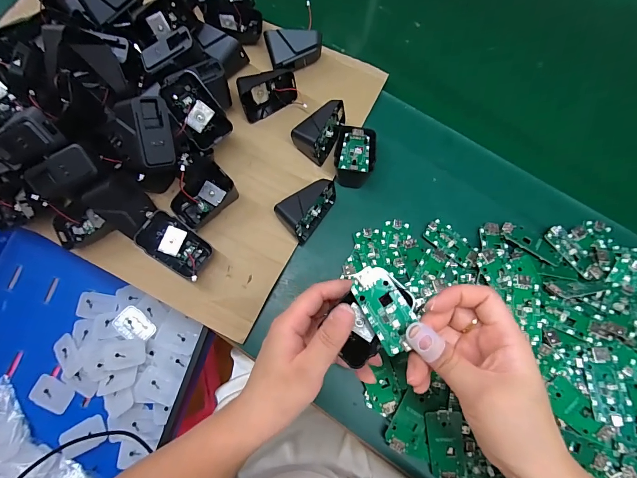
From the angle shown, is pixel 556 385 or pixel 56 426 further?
pixel 56 426

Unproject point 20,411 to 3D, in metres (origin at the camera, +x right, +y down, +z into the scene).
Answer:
(-0.498, 0.289, 0.559)

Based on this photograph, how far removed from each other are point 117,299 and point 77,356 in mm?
110

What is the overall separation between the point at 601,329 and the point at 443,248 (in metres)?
0.156

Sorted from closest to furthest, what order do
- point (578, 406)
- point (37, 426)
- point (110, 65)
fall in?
point (578, 406) < point (110, 65) < point (37, 426)

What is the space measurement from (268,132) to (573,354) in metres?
0.397

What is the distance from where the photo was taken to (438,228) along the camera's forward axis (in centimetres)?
37.4

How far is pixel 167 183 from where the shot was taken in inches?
15.01

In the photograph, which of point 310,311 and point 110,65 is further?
point 110,65

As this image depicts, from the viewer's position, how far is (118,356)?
562 millimetres

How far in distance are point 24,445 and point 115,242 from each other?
1.468 feet

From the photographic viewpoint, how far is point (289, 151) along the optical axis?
402mm

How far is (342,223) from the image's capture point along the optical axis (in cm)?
37.7

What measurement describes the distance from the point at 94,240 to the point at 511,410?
0.399 m

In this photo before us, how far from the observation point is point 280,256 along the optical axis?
35.9 centimetres

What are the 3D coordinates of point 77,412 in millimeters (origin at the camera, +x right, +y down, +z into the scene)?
(-411, 297, 572)

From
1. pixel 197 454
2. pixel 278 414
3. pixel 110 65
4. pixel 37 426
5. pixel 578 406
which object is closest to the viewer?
pixel 278 414

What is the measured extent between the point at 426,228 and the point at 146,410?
1.784 ft

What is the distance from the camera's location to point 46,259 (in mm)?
613

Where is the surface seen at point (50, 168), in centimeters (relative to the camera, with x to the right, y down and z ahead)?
(-26.6, -7.0, 33.2)

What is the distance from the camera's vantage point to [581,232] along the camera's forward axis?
0.370 meters

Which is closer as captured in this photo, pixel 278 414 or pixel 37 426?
pixel 278 414

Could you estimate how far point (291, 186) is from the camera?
0.391 m
